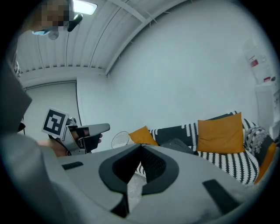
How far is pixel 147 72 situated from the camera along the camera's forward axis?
111.6 cm

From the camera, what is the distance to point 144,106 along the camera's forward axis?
4.201 ft

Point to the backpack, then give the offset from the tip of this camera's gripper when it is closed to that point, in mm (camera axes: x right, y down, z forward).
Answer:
[175, 144], offset (455, 369, 627)

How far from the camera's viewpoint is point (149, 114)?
4.084 ft

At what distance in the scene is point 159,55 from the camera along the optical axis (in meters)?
0.907

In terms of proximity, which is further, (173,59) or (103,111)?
(103,111)

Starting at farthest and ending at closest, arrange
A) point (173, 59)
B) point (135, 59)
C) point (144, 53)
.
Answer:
point (135, 59)
point (144, 53)
point (173, 59)

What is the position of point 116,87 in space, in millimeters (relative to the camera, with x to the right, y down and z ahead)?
(-730, -715, 1851)

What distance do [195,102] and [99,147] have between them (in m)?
2.136

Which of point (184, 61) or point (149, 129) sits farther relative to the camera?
point (149, 129)

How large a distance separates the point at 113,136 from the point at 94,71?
6.968 ft

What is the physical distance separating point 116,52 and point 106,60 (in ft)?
1.317

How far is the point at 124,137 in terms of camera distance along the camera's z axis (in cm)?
168.1

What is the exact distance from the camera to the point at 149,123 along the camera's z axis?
4.162ft

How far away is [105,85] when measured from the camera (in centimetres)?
194.3

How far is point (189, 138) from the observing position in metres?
0.750

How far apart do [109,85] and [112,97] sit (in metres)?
0.440

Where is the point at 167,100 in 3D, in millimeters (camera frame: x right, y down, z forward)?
(422, -179, 973)
